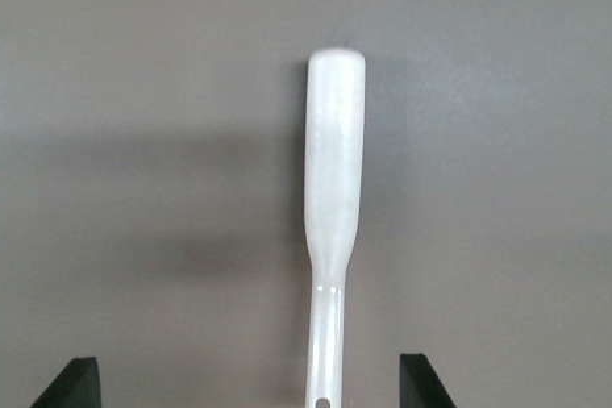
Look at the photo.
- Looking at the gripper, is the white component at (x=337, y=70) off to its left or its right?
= right
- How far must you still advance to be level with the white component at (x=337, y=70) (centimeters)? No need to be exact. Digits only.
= 19
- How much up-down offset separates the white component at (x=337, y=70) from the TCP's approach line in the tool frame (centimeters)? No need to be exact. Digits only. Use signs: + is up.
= 11
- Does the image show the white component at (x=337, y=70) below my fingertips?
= no
